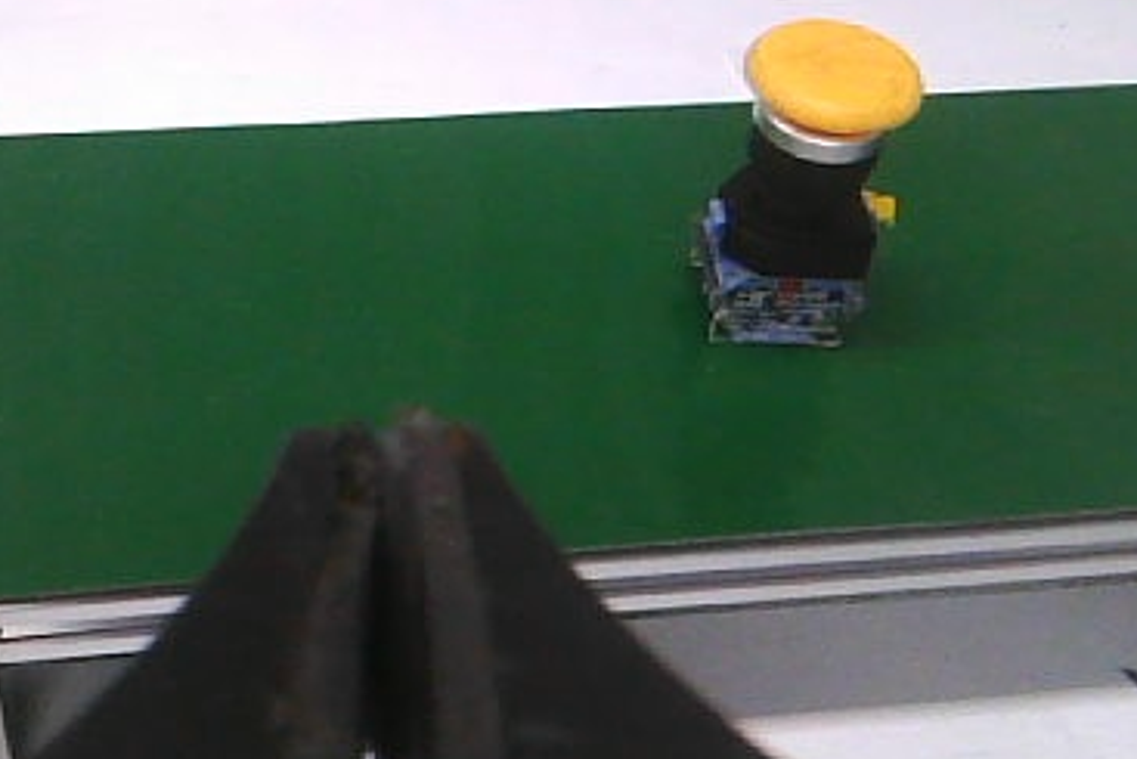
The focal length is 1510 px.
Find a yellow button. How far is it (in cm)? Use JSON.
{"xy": [825, 75], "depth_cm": 33.0}
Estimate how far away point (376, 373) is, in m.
0.35
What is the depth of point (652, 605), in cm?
32.9
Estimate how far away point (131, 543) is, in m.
0.32
